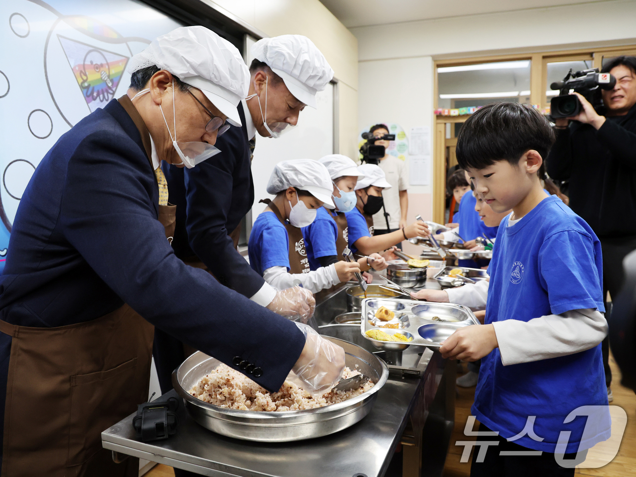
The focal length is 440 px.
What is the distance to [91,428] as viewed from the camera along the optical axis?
2.95 feet

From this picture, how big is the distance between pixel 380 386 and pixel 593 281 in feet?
1.73

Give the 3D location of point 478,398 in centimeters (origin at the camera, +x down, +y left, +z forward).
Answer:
(43, -43, 117)

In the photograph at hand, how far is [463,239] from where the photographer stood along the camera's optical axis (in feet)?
10.9

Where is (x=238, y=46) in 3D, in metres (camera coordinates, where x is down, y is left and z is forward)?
(-1.31, 0.54, 2.98)

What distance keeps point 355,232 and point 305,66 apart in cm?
158

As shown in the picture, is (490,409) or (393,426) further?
(490,409)

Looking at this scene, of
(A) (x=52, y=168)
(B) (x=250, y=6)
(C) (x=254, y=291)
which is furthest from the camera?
(B) (x=250, y=6)

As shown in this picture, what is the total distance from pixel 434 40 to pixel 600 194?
3669 mm

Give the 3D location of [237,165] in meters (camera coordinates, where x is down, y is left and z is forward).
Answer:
(-0.24, 0.26, 1.42)

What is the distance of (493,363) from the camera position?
3.75ft

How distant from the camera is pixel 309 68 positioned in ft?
4.79

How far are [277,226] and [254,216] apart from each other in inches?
53.9

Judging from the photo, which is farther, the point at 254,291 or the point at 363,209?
the point at 363,209

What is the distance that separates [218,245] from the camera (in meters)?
1.35

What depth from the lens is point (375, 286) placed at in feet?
6.68

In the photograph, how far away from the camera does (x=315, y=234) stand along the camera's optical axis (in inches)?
90.9

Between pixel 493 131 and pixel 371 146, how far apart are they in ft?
11.7

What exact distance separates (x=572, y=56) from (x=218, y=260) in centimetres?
542

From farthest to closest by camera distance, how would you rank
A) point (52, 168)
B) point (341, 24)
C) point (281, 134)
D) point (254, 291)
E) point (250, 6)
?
point (341, 24) > point (250, 6) > point (281, 134) > point (254, 291) > point (52, 168)

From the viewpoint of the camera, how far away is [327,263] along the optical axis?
2.28m

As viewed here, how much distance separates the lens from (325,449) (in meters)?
0.74
